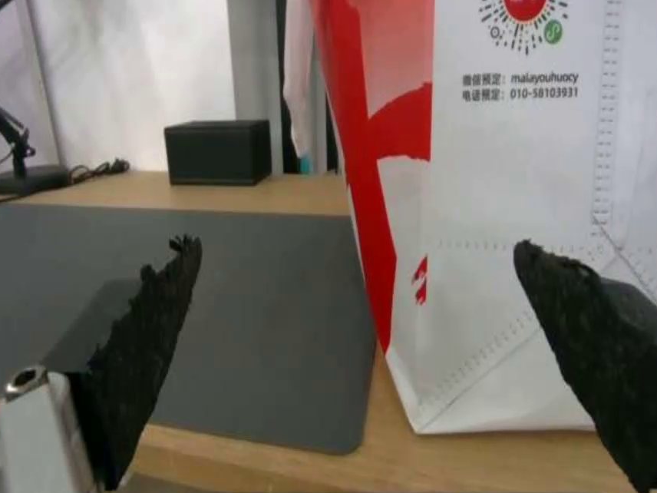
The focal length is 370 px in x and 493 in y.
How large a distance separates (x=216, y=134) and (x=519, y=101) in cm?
67.3

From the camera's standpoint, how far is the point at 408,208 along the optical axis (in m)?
0.233

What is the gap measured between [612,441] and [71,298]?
51.0cm

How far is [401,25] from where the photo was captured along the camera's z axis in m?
0.212

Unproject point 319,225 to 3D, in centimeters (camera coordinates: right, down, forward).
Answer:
(-1.4, -2.5, 60.8)

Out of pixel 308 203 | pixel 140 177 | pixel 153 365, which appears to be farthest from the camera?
pixel 140 177

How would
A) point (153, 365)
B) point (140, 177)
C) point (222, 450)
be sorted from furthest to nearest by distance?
1. point (140, 177)
2. point (222, 450)
3. point (153, 365)

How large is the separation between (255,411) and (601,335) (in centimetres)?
24.9

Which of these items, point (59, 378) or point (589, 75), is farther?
point (589, 75)

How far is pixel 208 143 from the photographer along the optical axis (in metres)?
0.789

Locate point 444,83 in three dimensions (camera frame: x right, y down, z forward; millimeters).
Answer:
(67, -70, 215)

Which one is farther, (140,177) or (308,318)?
(140,177)

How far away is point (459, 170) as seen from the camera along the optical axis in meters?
0.222

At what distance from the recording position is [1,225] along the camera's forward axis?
645 millimetres

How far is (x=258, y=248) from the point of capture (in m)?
0.538

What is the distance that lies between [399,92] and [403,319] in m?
0.107

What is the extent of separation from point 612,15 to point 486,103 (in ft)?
0.225

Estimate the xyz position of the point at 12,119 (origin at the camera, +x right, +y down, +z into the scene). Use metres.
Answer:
(-0.714, -0.215, 0.838)

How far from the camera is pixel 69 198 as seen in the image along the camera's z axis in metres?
0.770

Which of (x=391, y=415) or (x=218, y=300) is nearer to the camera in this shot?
(x=391, y=415)

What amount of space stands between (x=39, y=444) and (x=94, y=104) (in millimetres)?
1112

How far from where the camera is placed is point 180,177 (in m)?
0.823

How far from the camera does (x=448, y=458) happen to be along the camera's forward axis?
0.244 meters
